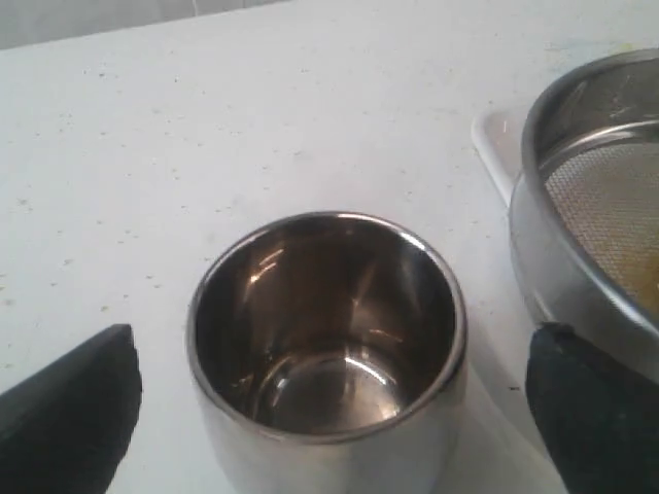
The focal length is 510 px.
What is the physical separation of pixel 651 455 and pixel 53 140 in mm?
361

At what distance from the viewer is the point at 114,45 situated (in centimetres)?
44.2

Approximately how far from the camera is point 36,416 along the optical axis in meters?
0.080

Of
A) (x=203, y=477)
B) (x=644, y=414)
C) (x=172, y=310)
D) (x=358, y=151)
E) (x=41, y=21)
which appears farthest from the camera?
(x=41, y=21)

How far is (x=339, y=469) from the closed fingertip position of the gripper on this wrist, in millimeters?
24

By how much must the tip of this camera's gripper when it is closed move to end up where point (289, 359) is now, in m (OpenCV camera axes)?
(-0.016, 0.019, 0.070)

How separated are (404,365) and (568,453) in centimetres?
8.4

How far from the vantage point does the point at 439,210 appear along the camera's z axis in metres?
0.266

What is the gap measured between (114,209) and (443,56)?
262mm

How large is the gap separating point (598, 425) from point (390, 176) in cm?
20.6

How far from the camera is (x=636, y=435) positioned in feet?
0.267

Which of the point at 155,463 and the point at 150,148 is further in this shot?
the point at 150,148

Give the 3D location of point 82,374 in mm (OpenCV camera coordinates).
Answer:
(-45, 27, 94)

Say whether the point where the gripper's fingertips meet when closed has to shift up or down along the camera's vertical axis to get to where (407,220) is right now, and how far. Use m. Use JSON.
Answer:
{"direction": "up", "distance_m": 0.034}

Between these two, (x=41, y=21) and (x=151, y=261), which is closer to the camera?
(x=151, y=261)

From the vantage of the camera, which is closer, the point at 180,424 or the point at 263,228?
the point at 263,228

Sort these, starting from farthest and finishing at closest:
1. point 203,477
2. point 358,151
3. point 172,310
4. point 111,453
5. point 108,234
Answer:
point 358,151, point 108,234, point 172,310, point 203,477, point 111,453

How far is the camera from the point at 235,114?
13.72 inches

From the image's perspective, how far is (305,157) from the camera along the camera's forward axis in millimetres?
305

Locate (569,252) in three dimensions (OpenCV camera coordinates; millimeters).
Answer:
(72, 8, 151)

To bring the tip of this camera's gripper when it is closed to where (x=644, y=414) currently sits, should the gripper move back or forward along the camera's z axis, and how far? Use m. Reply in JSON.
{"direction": "back", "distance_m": 0.040}

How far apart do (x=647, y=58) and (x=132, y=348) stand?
0.849 ft

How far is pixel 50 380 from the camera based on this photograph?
90 mm

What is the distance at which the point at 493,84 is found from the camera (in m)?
0.352

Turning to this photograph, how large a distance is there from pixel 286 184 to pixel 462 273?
110 mm

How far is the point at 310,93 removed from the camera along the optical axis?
364 mm

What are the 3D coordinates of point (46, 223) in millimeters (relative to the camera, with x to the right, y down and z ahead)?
(-153, 0, 279)
